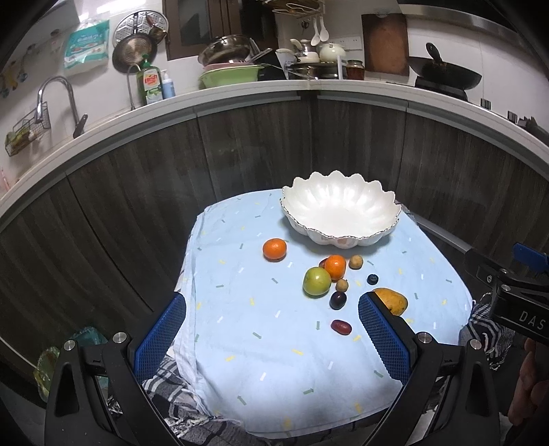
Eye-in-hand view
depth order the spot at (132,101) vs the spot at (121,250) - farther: the spot at (132,101)
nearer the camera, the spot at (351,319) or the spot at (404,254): the spot at (351,319)
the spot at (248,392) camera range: 8.8 inches
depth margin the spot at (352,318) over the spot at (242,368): 1.9 inches
